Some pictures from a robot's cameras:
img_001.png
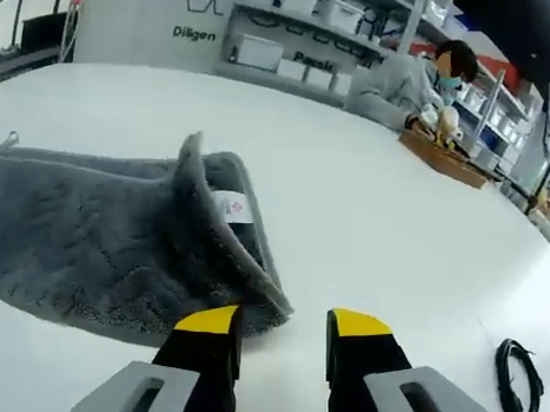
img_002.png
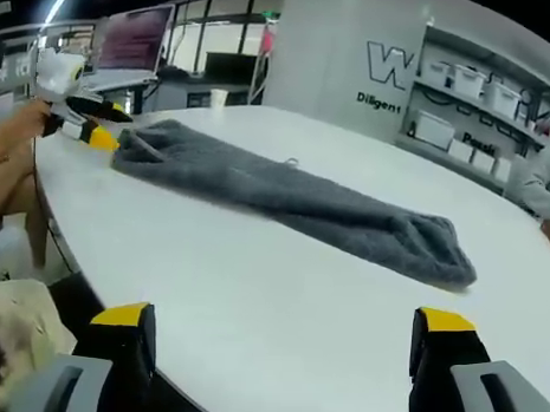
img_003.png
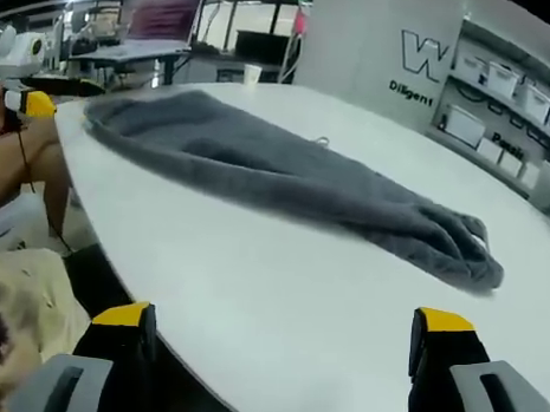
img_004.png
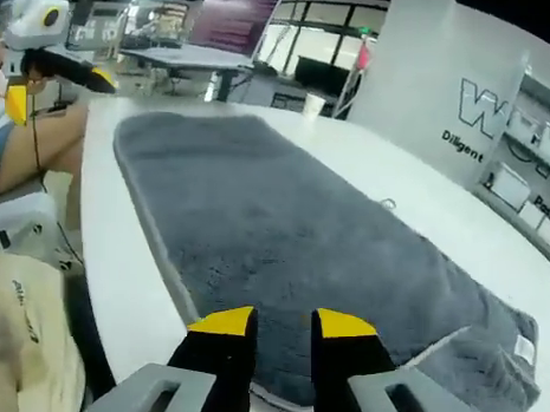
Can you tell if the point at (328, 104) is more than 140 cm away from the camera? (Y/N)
Y.
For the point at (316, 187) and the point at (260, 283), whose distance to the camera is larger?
The point at (316, 187).
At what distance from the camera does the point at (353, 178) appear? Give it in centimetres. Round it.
Roughly 45 cm.
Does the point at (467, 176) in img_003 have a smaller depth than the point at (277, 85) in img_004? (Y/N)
Y.
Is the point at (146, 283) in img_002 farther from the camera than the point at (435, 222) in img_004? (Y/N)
N.
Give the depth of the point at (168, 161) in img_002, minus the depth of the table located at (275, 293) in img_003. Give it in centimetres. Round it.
22 cm.
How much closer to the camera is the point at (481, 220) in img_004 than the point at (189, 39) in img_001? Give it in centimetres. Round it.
139 cm.
